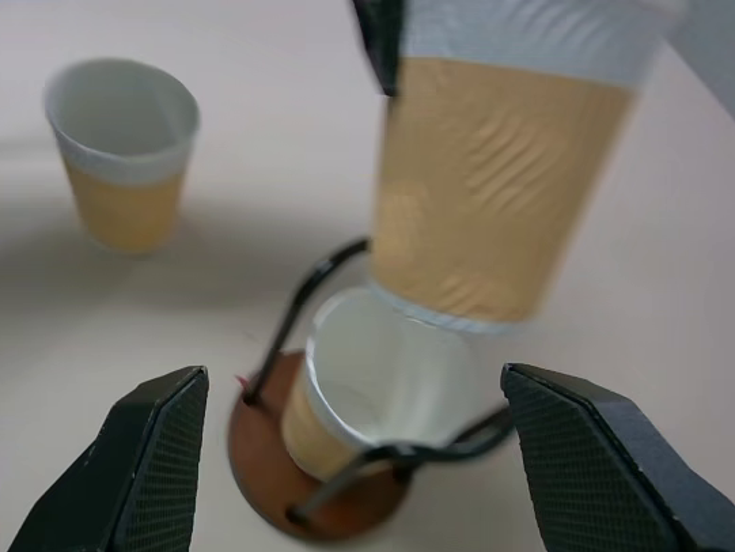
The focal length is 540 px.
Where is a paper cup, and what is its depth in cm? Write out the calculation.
Position in the image: (122, 116)
Opposite edges: (105, 58), (165, 241)
Apparent span = √((165 − 105)² + (241 − 58)²) = 193 px
True span ≈ 10.0 cm
Depth = focal length × true span ÷ apparent span = 540 × 10.0 ÷ 193 = 28.0 cm
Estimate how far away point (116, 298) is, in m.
0.308
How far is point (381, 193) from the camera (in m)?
0.162
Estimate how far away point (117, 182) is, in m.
0.261
